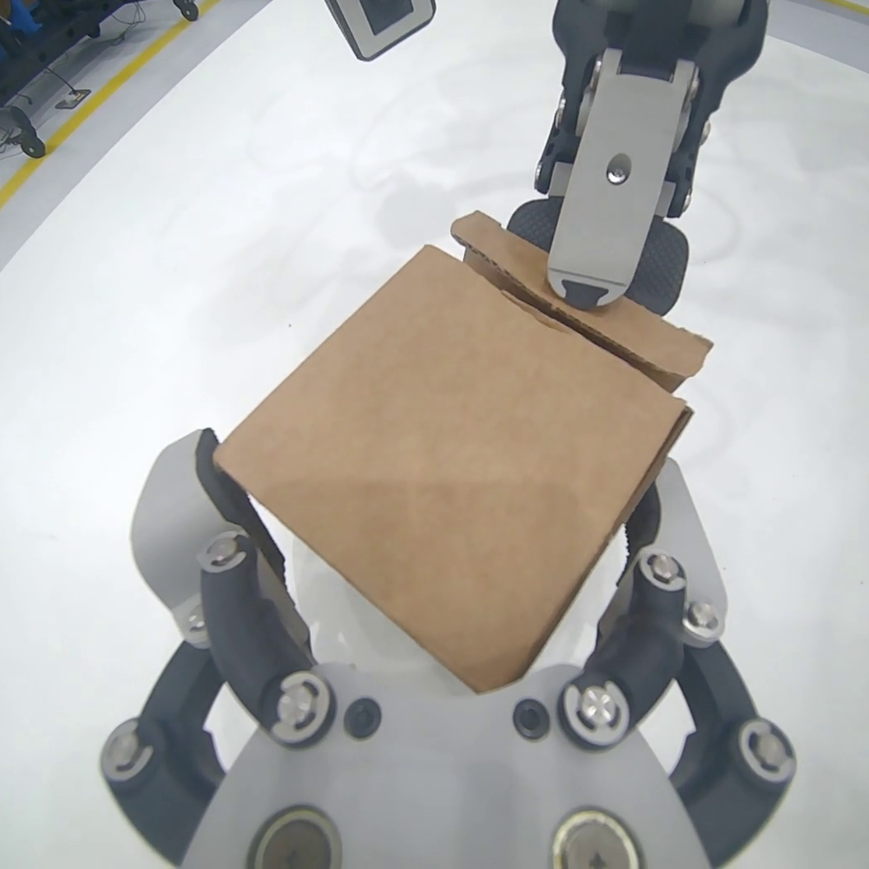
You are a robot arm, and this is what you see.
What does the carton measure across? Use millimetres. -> approx. 85mm
